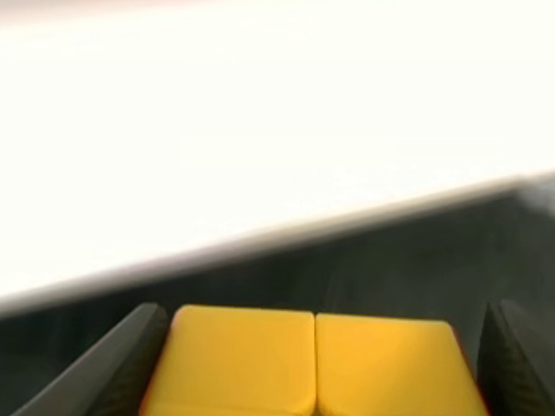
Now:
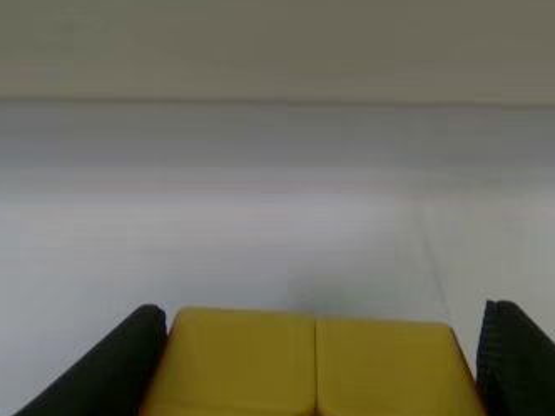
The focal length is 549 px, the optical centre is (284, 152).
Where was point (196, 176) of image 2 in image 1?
[118, 11]
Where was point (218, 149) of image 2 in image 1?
out of view
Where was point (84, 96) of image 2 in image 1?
out of view
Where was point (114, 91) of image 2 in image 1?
out of view
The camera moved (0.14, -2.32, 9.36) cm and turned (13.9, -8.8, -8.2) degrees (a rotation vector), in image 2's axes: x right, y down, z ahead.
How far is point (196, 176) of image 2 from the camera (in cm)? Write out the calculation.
Same point in image 1: (118, 11)
Lens distortion: small
Corrected for the turn = (118, 11) rotated by (-13.9, 8.8, 8.2) degrees = (222, 134)
Parallax in y = 134 - 176 = -42 px
Pixels from centre = 134 - 152 = -18 px
Depth = (focal length * move down - pixels from centre * move ahead) / parallax = (549 * (-2.32) - (-18) * 9.36) / (-42) = (-1273.68 - (-168.48)) / (-42) = -1105.2 / (-42) = 26.3 cm
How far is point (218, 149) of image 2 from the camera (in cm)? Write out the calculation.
Same point in image 1: out of view, so can't triangulate
Estimated depth ~ 27.1 cm
